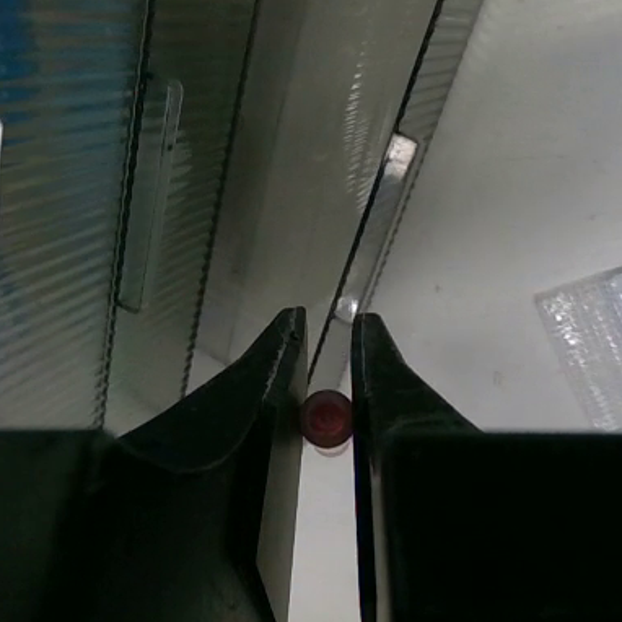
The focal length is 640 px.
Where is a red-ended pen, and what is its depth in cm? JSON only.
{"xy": [326, 417], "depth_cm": 12.0}
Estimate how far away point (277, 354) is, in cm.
11.0
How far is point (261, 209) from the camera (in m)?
0.282
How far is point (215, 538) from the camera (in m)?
0.056
